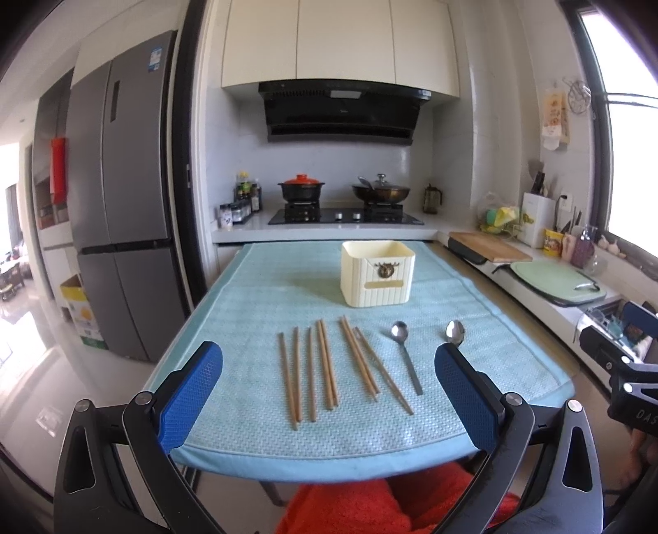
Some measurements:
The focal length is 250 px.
Q: Please report the distance between the lens and the point at (253,238). Give it in cm.
A: 105.6
Q: Please report the distance between the lens and the point at (198,245). Give it in cm.
A: 98.3
Q: Please report the distance between the lens and the point at (148,351). Give it in cm.
A: 121.7
